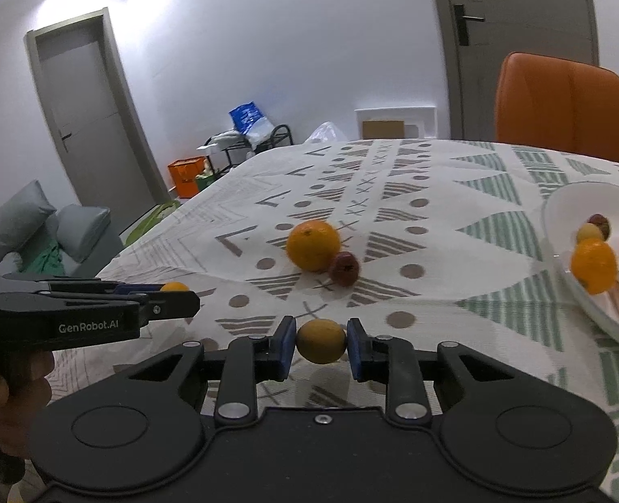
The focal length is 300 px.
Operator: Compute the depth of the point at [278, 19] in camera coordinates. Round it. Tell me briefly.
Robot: Looks like 1.4m.
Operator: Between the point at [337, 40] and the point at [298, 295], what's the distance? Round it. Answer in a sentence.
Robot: The distance is about 1.6m.
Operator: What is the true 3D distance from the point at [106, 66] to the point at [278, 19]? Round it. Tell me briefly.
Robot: About 1.6m, straight-line.
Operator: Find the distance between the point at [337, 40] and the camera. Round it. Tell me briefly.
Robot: About 1.4m.
